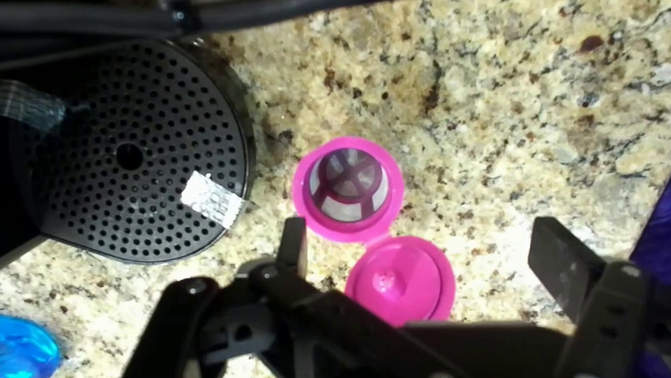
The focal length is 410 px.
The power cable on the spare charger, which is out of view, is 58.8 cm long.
(1) depth of the open cup at pixel (349, 185)
Solution: approx. 230 mm
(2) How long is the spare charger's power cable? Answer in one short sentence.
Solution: The spare charger's power cable is 58.8 cm long.
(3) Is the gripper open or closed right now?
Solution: It's open
(4) Check whether the distance from the camera to the spot at pixel (229, 79) exceeds 370 mm.
Solution: nope
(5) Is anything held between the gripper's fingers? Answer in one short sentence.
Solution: No, the gripper isn't holding anything.
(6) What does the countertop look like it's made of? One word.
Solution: Granite
